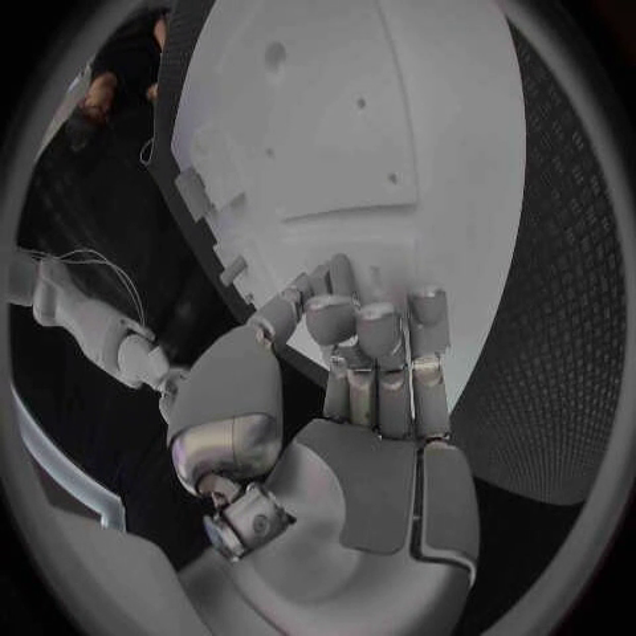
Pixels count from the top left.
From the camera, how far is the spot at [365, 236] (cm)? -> It's 10.6 centimetres away.
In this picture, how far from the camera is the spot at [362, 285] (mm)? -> 128 millimetres.
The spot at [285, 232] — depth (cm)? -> Approximately 15.8 centimetres.
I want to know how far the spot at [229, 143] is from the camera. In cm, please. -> Close to 12.4 centimetres.
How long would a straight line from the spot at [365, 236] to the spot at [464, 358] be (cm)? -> Straight line: 10.5 centimetres.
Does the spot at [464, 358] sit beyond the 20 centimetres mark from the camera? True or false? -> false
